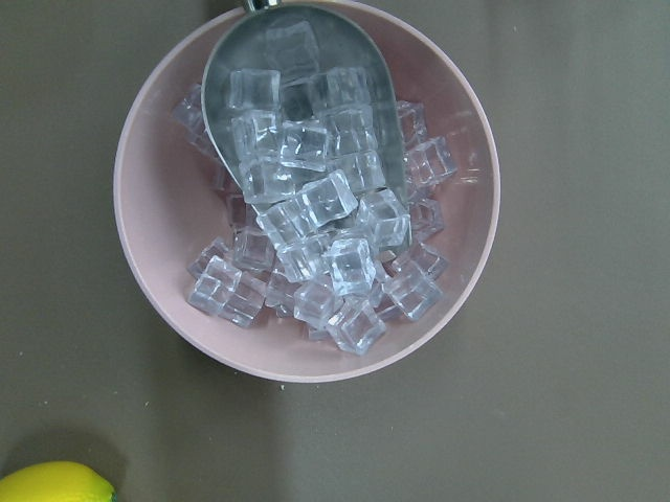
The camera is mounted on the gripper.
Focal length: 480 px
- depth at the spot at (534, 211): 348 mm
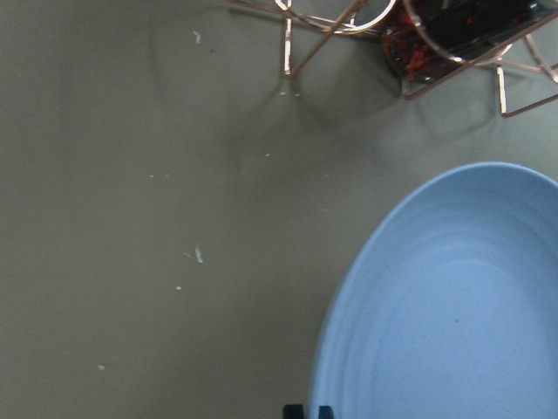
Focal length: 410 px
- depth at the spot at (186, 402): 217 mm
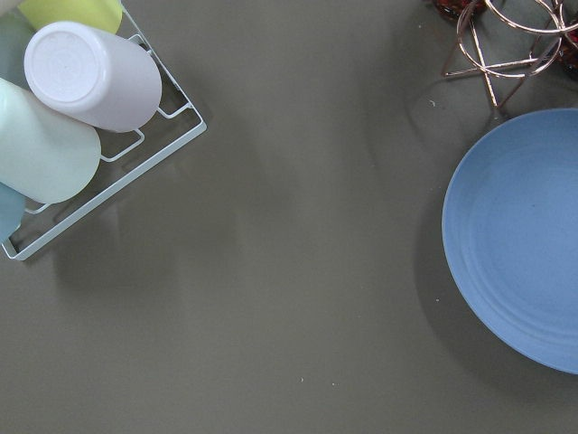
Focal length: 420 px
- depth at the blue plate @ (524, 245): 375 mm
